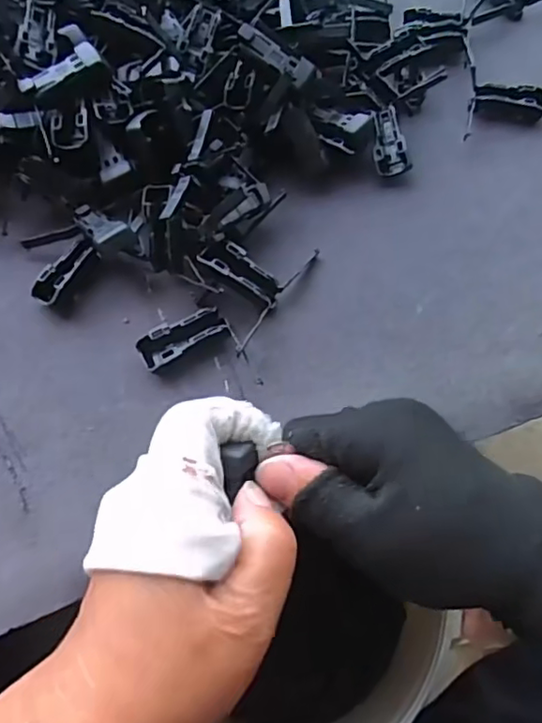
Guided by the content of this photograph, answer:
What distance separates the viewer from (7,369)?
32.8cm

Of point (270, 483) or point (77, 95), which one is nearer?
point (270, 483)

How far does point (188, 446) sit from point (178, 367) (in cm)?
11.1

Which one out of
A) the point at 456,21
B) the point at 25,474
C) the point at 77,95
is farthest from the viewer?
the point at 456,21

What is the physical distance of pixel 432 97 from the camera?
14.96 inches

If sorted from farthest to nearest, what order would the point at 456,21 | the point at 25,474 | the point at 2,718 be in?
the point at 456,21 > the point at 25,474 > the point at 2,718

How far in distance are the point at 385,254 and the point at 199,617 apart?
0.226m

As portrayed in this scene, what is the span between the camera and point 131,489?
0.215 meters

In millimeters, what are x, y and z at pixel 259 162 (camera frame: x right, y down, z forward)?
(-7, -124, 360)

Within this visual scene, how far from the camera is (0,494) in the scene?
297mm

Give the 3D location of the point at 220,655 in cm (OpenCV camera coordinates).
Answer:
(-1.5, 9.1, 19.0)

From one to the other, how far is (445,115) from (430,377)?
186 mm

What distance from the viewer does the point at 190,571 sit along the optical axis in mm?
190

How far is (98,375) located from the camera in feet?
1.059

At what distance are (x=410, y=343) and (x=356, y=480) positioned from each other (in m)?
0.114

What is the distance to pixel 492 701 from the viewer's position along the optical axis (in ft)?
1.193

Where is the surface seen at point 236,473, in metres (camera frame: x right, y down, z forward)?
(-0.013, 0.042, 0.228)

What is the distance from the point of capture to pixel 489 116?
0.381 meters

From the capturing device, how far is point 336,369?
312mm

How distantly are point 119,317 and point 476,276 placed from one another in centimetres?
20.5

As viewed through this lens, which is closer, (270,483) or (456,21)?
(270,483)

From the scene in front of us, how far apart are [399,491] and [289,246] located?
0.176 m

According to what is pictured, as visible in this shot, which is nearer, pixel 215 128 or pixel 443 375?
pixel 443 375
